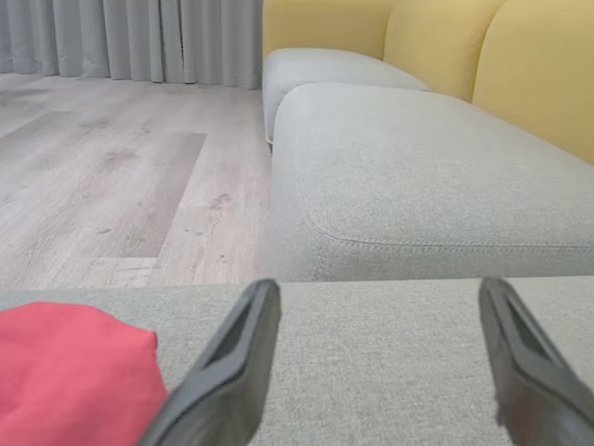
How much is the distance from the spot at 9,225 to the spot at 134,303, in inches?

45.2

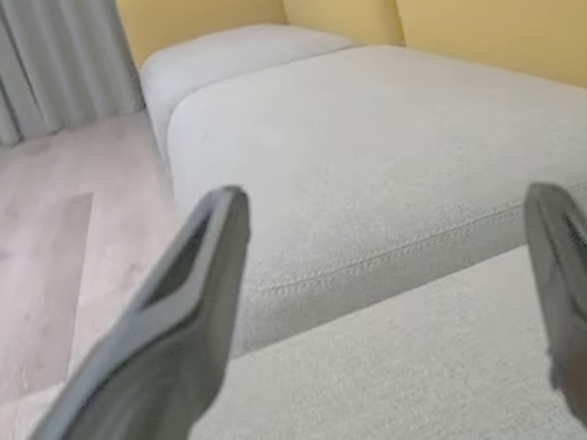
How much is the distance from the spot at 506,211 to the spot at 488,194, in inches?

1.0

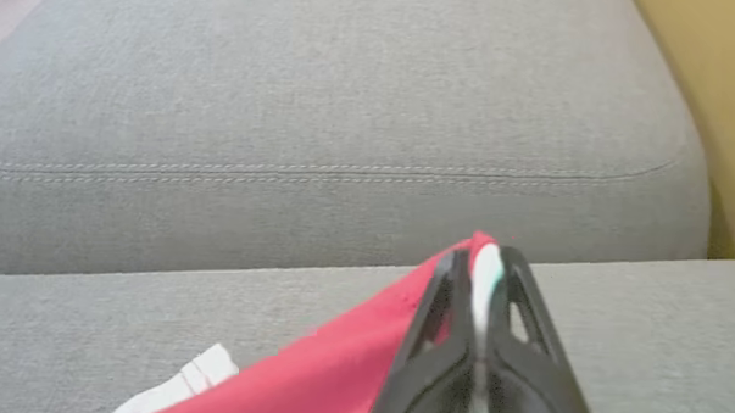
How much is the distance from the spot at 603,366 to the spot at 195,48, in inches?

14.0

